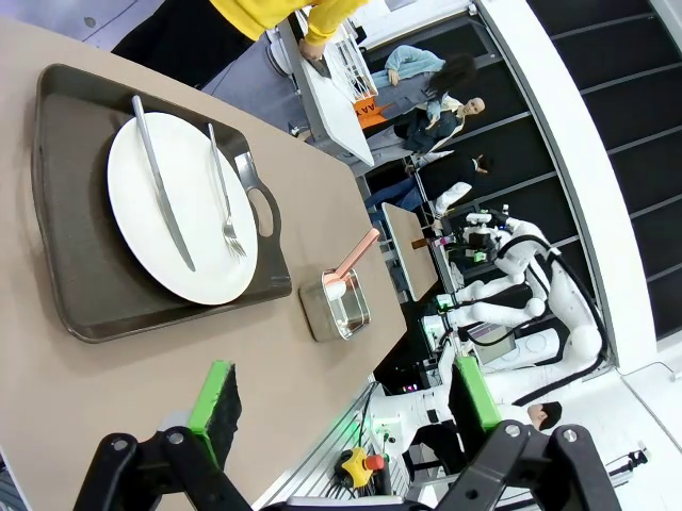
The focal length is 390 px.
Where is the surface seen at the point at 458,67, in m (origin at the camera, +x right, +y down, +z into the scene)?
(0.939, -1.526, 2.683)

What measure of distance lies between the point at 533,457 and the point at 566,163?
183.64 inches

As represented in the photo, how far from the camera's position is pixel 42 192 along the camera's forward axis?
0.888 ft

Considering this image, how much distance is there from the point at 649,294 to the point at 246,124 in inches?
189.02

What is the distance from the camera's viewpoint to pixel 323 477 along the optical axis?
77.8 cm

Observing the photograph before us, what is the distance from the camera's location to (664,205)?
338.4 centimetres

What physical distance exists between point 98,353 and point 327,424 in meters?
0.413

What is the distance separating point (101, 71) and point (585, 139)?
15.527ft

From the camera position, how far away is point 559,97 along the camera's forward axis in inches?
148.75

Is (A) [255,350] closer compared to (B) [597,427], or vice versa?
(A) [255,350]

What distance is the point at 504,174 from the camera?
430.2 centimetres

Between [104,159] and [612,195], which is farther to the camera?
[612,195]

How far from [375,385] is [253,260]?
817 mm

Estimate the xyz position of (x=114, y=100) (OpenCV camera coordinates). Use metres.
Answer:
(-0.261, -0.188, 0.371)

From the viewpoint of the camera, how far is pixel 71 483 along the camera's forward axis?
215mm

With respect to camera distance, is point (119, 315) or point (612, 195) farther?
point (612, 195)

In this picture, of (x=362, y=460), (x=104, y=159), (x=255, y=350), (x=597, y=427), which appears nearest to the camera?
(x=104, y=159)

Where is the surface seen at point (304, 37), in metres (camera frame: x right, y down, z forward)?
(-0.127, -0.812, 1.240)

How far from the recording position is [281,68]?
3527 mm

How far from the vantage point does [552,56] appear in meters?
3.765

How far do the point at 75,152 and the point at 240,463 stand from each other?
15.19 inches

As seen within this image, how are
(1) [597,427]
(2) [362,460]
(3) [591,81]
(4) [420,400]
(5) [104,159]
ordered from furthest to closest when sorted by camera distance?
(3) [591,81], (1) [597,427], (4) [420,400], (2) [362,460], (5) [104,159]

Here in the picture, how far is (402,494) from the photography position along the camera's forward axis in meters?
1.130
